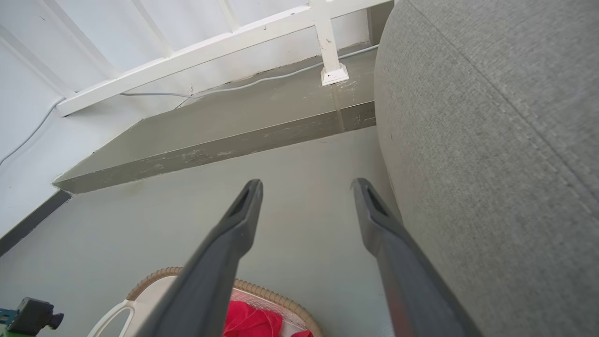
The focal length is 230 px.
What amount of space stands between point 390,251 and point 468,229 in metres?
0.08

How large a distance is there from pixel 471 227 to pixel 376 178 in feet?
1.12

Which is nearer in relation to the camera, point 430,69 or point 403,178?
point 430,69

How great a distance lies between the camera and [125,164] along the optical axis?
68.2 centimetres

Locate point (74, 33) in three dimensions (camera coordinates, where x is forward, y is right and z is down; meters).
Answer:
(0.523, -0.543, -0.326)

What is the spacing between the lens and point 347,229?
0.41 m

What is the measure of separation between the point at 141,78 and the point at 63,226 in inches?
21.66

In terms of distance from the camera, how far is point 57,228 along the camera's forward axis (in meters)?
0.71

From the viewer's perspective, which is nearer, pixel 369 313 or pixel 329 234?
pixel 369 313

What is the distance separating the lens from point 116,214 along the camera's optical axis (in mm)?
657

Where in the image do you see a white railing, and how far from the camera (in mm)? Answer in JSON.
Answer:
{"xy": [210, 47], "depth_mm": 544}

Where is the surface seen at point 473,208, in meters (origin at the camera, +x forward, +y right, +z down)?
(0.121, 0.093, 0.021)

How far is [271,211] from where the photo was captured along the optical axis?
0.49 meters

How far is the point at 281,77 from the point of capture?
2.311ft

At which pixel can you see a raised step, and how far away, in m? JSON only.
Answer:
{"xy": [225, 136], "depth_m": 0.598}

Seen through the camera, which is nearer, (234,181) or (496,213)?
(496,213)

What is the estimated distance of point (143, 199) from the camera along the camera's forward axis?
656 millimetres

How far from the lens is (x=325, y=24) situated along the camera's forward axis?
50.5 centimetres

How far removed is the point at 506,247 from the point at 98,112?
1.04m
